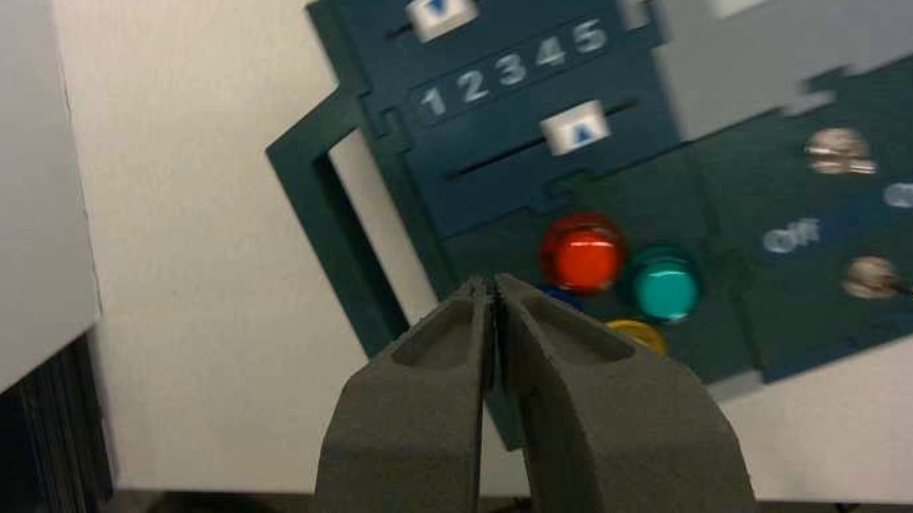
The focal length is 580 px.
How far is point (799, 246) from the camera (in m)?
0.218
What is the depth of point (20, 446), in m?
0.309
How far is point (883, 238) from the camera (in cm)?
21.6
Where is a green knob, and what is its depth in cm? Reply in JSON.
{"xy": [668, 291], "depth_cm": 21.3}
